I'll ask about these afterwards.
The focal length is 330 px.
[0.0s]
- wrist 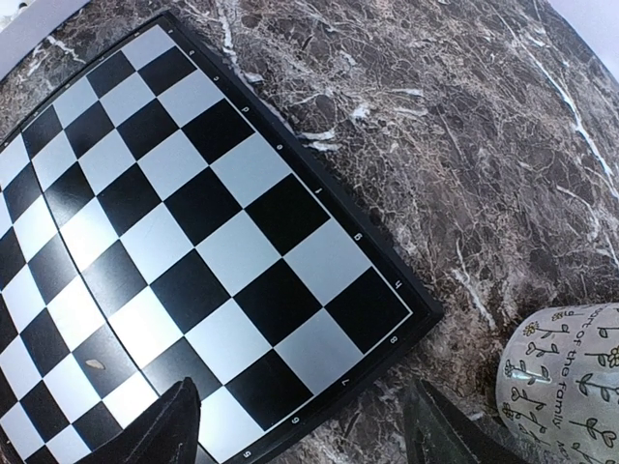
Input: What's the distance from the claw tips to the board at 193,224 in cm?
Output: around 10.6 cm
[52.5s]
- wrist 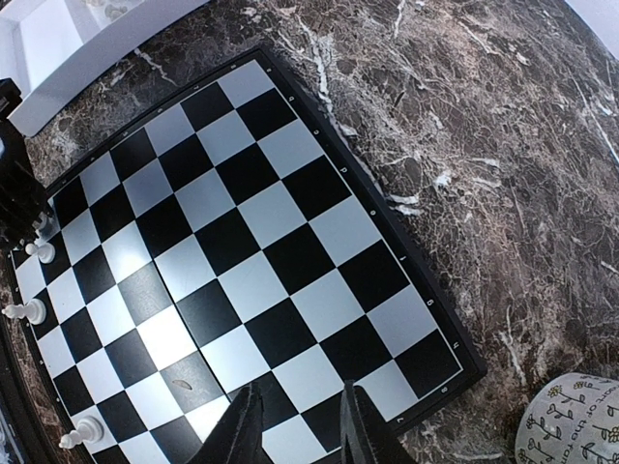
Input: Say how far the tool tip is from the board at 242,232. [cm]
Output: around 12.0 cm
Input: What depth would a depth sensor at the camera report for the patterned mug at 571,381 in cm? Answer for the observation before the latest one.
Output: around 10.2 cm
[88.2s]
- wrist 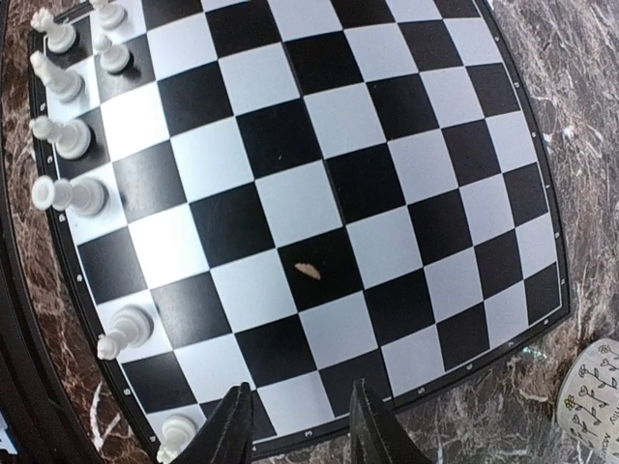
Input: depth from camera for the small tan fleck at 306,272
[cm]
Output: around 14.9 cm
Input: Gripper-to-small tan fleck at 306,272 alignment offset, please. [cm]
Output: right: 0.2 cm; up: 0.7 cm
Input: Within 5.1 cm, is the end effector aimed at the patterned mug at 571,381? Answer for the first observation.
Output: no
